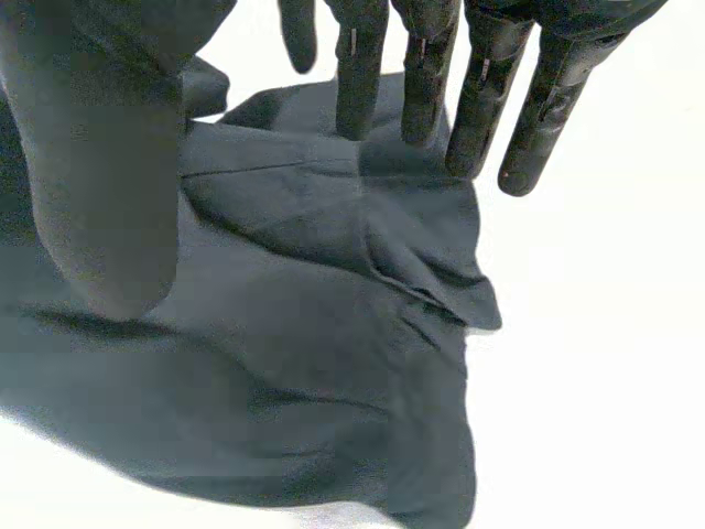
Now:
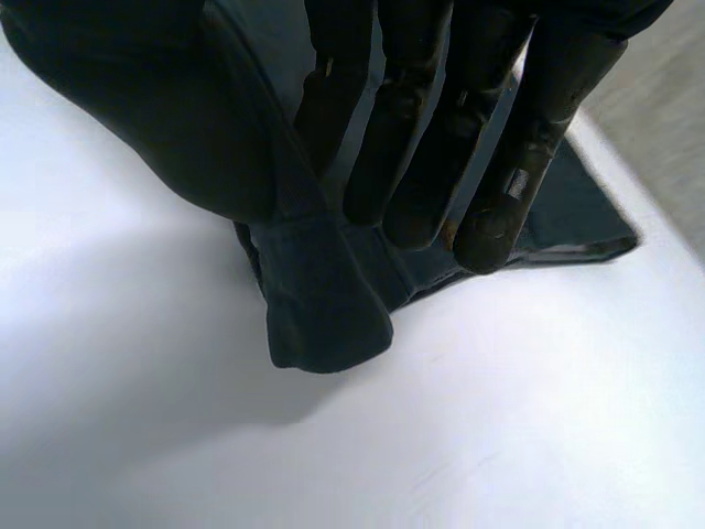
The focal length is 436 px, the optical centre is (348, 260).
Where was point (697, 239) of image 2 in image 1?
out of view
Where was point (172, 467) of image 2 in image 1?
out of view
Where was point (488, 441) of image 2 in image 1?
out of view
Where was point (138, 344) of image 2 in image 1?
out of view
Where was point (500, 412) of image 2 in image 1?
out of view
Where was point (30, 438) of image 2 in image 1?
out of view
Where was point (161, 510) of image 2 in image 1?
out of view
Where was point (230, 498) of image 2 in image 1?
out of view
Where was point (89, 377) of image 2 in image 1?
out of view
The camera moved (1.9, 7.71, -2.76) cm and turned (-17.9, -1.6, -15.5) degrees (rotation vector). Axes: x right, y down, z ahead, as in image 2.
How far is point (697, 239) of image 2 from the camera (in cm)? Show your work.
Match in image 1: out of view, so can't triangulate
Depth ~ 54.8 cm
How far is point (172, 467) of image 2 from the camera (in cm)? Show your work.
Match in image 1: out of view, so can't triangulate
Depth ~ 13.3 cm
